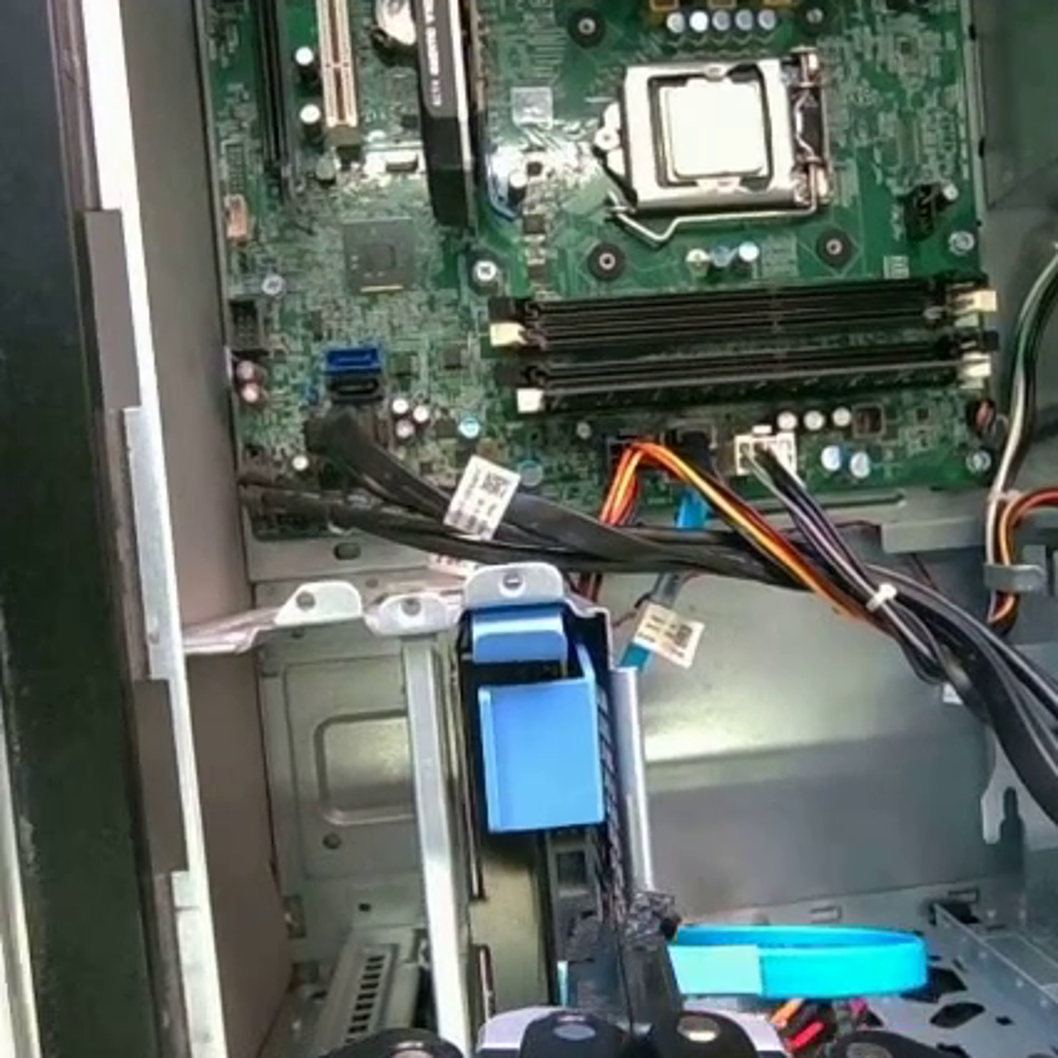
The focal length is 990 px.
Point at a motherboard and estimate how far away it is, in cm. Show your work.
Pixel: (553, 215)
Opposite edges: (225, 237), (977, 237)
Span in pixels = 977 - 225 = 752 px
Actual span: about 24.2 cm
Depth = focal length * actual span / span in pixels = 990 * 24.2 / 752 = 31.9 cm
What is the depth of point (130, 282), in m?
0.158
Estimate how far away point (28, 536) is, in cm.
15.1
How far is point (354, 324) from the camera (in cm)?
30.8
